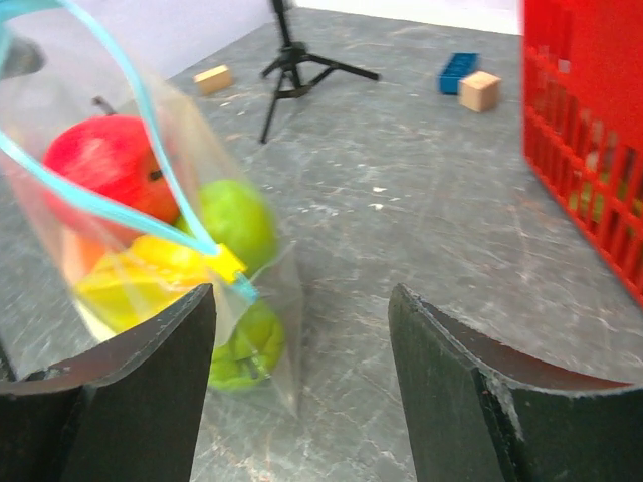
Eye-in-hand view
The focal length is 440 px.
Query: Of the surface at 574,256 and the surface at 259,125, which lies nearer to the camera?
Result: surface at 574,256
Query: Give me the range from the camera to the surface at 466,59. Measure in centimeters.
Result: 53.2
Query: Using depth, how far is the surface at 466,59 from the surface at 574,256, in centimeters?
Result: 30.4
